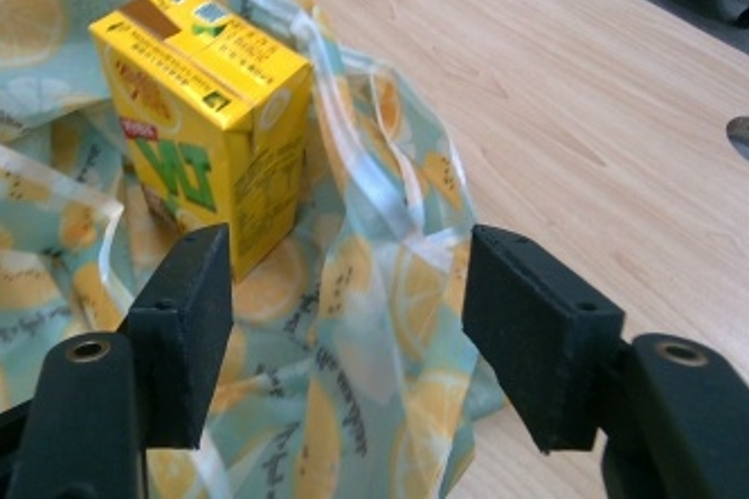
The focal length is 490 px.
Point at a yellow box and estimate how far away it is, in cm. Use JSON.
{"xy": [210, 84], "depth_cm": 14.5}
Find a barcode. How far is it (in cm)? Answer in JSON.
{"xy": [210, 12], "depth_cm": 16.0}
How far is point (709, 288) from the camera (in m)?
0.250
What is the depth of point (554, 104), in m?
0.313
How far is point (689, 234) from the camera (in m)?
0.267
